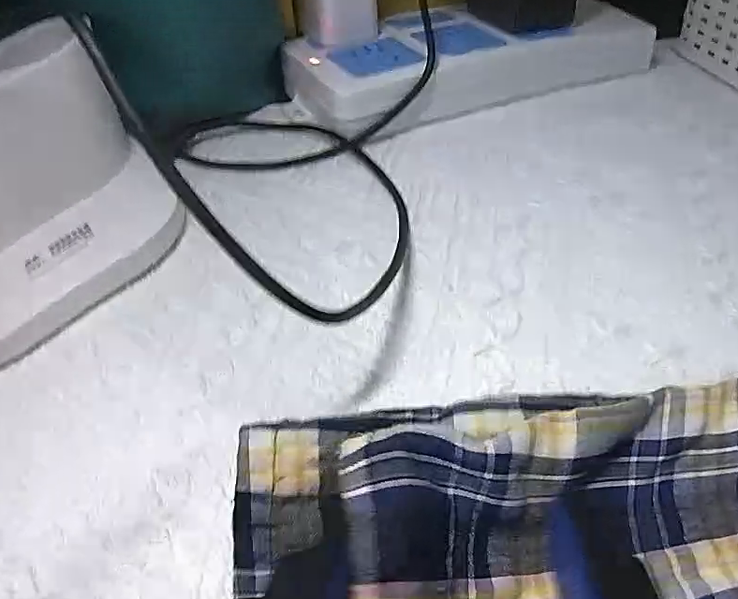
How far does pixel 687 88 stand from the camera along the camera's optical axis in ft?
0.831

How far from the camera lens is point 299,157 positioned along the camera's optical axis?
21.4 cm

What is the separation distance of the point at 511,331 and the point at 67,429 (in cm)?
12.6

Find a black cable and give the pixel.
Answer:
[401,211]

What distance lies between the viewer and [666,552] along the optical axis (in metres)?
0.096

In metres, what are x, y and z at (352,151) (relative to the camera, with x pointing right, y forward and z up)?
(-0.007, 0.212, 0.056)

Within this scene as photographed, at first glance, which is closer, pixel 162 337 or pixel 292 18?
pixel 162 337

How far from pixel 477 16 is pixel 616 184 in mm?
112

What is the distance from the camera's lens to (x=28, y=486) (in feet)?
0.423

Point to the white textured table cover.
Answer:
(561,229)

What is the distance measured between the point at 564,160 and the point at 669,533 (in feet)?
0.493

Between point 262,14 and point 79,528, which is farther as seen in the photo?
point 262,14

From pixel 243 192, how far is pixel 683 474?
6.64 inches

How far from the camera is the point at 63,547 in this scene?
11.8 cm

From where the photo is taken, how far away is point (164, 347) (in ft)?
0.517

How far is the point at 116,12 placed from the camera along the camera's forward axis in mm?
172

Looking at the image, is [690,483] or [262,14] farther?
[262,14]

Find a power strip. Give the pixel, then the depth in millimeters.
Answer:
(467, 61), 220 millimeters

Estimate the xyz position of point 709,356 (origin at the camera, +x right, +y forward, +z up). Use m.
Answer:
(0.096, 0.142, -0.015)

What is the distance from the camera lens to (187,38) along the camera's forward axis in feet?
0.637
